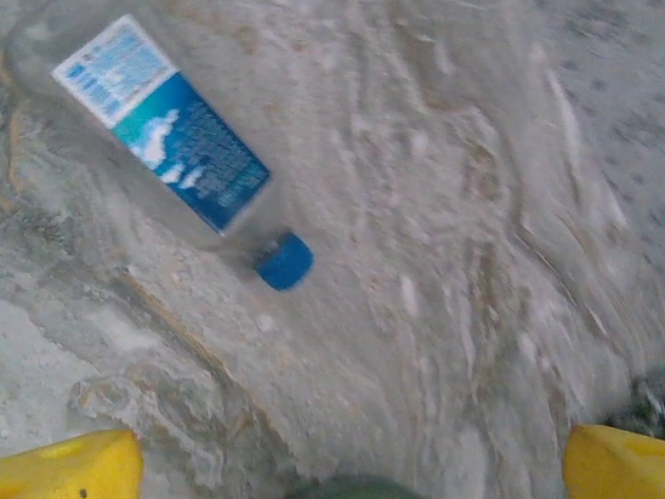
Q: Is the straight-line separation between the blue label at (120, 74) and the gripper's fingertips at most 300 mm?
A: Yes
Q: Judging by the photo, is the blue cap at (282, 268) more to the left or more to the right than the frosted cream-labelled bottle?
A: right
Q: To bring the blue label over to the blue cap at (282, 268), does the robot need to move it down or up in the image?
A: down
